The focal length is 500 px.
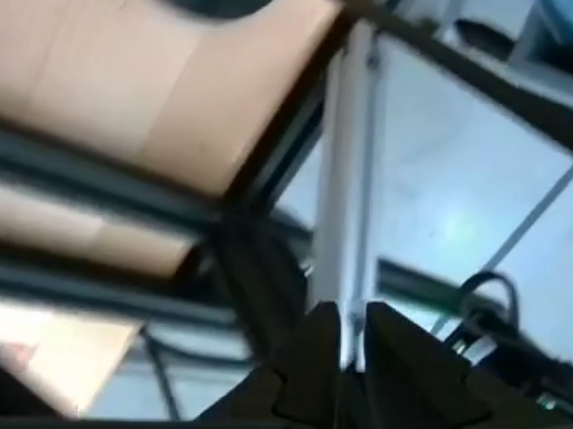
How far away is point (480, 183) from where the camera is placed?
160.9 centimetres

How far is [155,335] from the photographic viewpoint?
26.9 cm

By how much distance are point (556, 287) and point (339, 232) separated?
2.109m

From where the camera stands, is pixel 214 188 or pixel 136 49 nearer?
pixel 136 49

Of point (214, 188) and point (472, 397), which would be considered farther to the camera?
point (214, 188)

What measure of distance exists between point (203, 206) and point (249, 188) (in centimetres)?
2.6

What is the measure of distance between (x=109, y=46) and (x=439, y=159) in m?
1.391

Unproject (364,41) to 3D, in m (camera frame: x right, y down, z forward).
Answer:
(0.035, -0.077, 0.223)

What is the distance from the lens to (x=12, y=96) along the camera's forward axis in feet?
0.616

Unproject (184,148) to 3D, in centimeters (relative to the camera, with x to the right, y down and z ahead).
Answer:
(-4.6, -2.9, 22.7)

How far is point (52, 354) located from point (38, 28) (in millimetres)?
166

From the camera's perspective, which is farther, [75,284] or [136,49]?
[75,284]

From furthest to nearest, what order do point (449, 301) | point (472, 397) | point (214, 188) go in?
point (449, 301) > point (214, 188) > point (472, 397)

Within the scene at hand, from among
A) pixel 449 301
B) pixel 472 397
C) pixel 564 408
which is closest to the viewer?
pixel 472 397

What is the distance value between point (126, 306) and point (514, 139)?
155.7cm

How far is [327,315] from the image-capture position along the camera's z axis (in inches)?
3.76

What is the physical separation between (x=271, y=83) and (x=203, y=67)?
0.104 ft

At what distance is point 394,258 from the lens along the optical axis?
1655 mm

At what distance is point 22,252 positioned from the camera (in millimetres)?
215

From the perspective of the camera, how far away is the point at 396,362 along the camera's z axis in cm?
7.6

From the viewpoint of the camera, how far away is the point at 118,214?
214 mm

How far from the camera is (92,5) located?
0.596 feet

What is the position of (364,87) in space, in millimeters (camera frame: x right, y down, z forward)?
(34, -55, 218)
